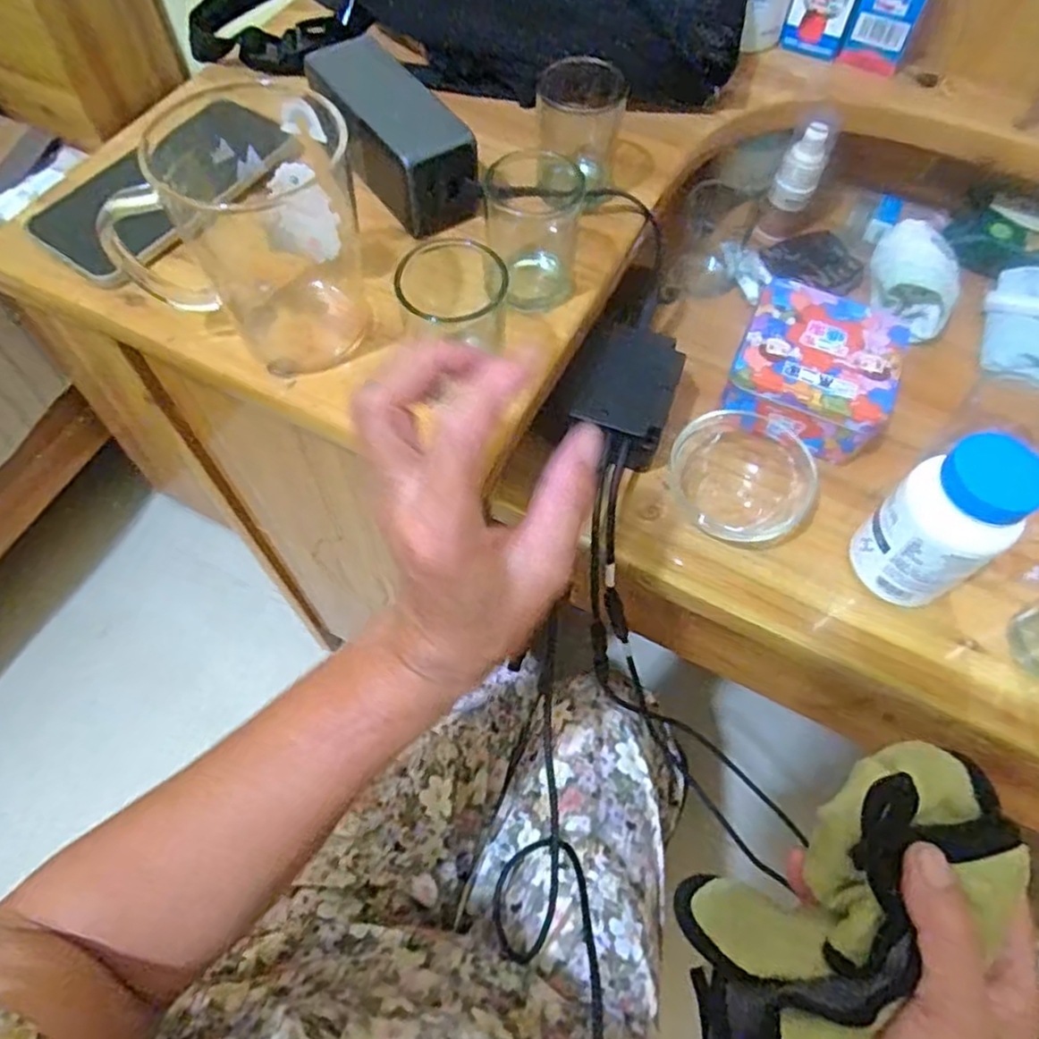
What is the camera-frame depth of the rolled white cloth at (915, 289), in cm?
52.5
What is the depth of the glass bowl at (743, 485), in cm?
45.6
